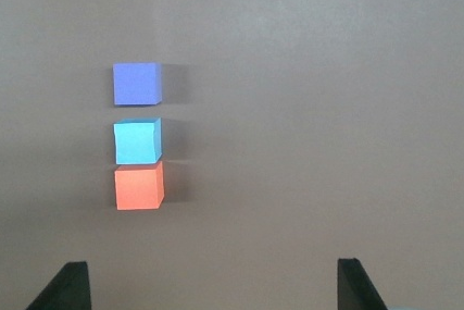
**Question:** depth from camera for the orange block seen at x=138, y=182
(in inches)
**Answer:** about 24.7 in

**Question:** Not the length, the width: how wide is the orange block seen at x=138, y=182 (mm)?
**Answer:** about 70 mm

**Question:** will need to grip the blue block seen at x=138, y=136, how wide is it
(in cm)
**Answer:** about 6.7 cm

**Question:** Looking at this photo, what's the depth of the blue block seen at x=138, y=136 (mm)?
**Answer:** about 625 mm

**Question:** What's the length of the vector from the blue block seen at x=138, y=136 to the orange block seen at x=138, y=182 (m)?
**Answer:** about 0.068 m

